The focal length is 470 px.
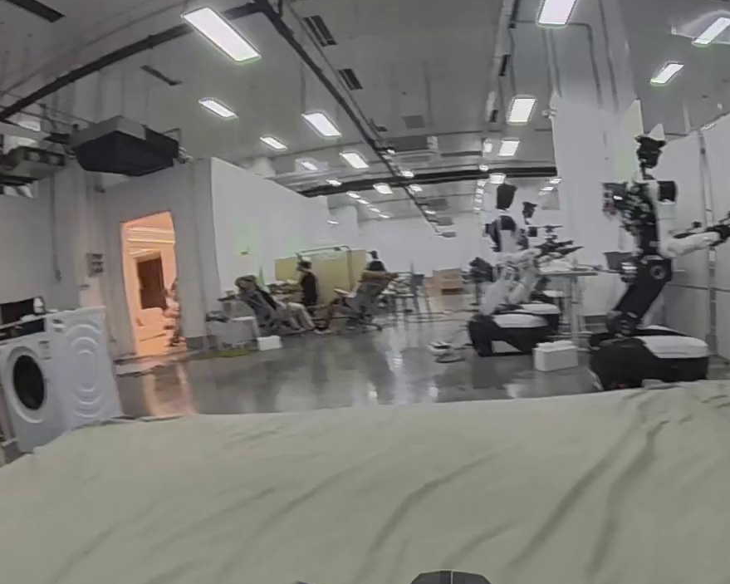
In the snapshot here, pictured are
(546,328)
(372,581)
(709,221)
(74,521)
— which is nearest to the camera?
(372,581)

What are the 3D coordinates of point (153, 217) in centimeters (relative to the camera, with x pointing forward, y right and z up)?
(776.5, -366.0, 138.4)

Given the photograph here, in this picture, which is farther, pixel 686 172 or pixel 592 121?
pixel 592 121

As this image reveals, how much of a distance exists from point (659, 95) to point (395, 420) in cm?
806.0

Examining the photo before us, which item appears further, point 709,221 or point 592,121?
point 592,121

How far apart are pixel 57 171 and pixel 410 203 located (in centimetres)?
614.0

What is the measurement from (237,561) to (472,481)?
344 millimetres

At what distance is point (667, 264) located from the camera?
7.670 ft

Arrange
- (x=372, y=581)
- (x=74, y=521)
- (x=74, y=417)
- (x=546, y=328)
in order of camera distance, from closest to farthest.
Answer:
(x=372, y=581)
(x=74, y=521)
(x=74, y=417)
(x=546, y=328)

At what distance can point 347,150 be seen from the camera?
8203mm

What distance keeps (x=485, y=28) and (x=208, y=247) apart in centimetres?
539.5

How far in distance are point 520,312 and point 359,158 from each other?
4.938 m

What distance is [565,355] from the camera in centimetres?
332.7

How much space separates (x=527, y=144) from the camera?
294.46 inches

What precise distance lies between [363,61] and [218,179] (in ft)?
9.811

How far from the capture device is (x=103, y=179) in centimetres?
786.8

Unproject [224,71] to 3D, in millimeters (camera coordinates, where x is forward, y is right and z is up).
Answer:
(7065, -2325, 3565)

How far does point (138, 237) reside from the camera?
7.876 metres

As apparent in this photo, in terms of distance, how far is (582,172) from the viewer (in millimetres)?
5816

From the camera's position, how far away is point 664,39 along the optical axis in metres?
5.881

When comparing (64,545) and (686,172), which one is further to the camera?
(686,172)

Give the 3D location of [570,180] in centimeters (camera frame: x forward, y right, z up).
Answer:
(590.0, 268.8, 159.1)

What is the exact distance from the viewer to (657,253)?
234.7cm
